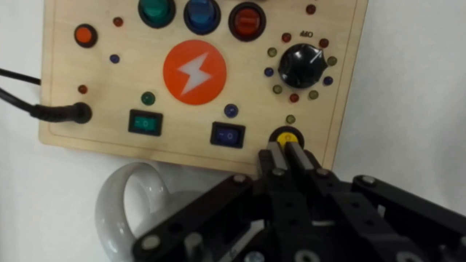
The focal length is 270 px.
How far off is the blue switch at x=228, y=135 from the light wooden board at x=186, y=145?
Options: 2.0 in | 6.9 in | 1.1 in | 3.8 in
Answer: 1.1 in
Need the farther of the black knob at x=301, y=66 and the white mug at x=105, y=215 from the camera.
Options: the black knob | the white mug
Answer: the black knob
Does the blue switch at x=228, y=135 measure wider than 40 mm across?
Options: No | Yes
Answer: No
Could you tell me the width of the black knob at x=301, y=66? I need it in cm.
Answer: 2.6 cm.
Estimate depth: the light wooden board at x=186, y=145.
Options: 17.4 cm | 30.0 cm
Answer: 17.4 cm
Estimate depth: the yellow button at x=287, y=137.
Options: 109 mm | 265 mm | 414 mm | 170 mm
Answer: 170 mm
